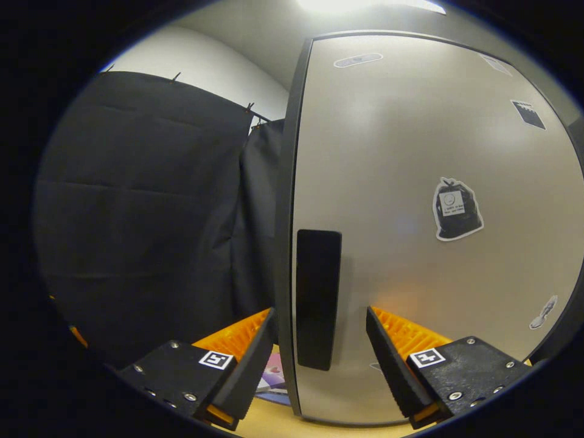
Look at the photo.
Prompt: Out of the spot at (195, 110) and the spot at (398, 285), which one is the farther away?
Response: spot at (195, 110)

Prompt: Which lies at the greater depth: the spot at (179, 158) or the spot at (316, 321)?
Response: spot at (179, 158)

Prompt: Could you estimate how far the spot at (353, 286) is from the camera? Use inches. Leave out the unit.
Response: 5.9

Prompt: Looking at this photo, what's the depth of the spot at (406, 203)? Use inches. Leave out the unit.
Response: 5.2

